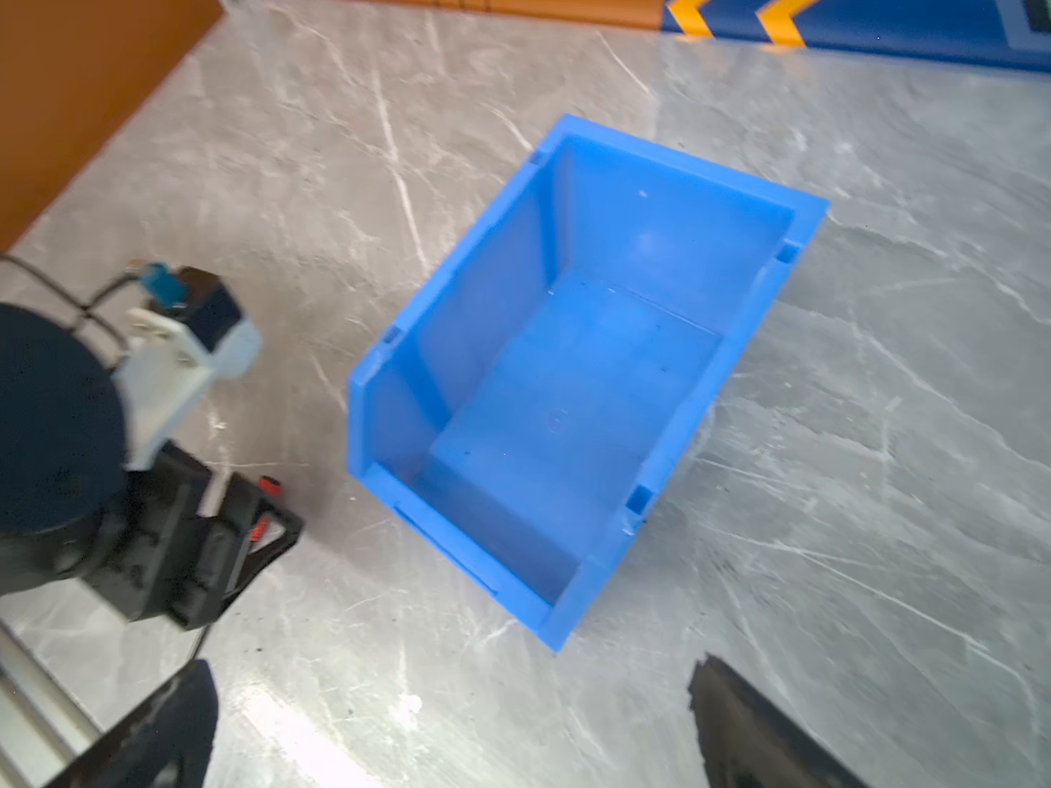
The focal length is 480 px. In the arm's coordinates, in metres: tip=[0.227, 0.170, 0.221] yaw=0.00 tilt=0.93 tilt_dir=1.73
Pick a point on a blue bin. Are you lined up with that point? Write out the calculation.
Blue bin: at (533, 392)
Going straight down, the gripper lands at: (525, 661)
Gap right in the image ≈ 0.018 m
Gap up in the image ≈ 0.161 m
Image right, in the arm's axes = (cos(yaw), sin(yaw)) = (cos(0.00), sin(0.00)) = (1.000, 0.000)
Image up, in the arm's axes = (-sin(yaw), cos(yaw)) = (0.000, 1.000)
Move = gap right × image right + gap up × image up = 0.018 × (1.000, 0.000) + 0.161 × (0.000, 1.000) = (0.018, 0.161) m
New position = tip + move = (0.227, 0.170) + (0.018, 0.161) = (0.245, 0.331) m
Distance to move = √(0.018² + 0.161²) = 0.162 m
Lined up (within 0.02 m)? 0.162 ≥ 0.02, so no
